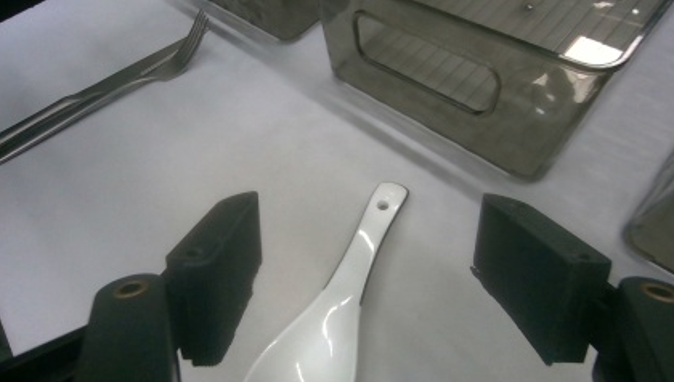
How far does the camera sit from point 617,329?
6.1 centimetres

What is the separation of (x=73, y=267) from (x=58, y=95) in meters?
0.16

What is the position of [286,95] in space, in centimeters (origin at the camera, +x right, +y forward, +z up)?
(-3.5, 24.3, 6.6)

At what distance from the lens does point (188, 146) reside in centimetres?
23.2

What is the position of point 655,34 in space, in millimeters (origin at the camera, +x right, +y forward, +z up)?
(201, 220, 99)

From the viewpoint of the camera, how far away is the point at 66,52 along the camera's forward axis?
0.31 metres

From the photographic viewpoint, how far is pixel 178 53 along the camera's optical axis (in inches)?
10.97

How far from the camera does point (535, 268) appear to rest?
7.6 cm

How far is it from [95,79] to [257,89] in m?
0.15

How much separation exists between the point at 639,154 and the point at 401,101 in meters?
0.13

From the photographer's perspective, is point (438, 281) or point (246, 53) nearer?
point (438, 281)

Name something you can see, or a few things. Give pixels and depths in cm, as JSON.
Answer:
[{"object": "glossy white ceramic soup spoon", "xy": [334, 312], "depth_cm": 15.9}]

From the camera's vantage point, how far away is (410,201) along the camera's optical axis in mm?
189

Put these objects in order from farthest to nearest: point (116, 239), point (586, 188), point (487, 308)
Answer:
1. point (116, 239)
2. point (586, 188)
3. point (487, 308)

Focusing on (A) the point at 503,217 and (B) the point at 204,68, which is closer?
(A) the point at 503,217

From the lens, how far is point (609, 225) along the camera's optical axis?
16.7 centimetres

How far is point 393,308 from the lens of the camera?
0.533 feet

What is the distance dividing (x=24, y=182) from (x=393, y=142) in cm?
25.2
